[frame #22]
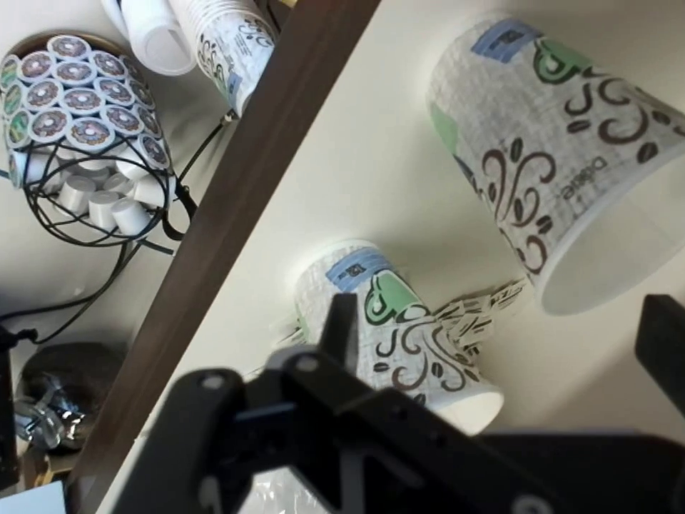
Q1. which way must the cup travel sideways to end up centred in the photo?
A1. Left.

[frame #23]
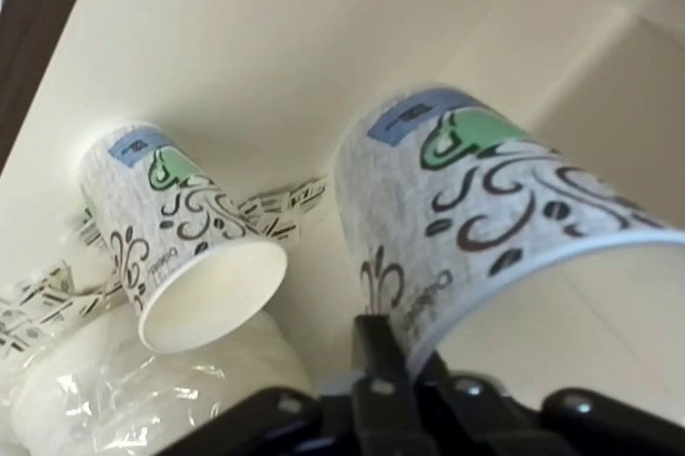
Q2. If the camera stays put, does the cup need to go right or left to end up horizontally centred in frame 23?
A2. Right.

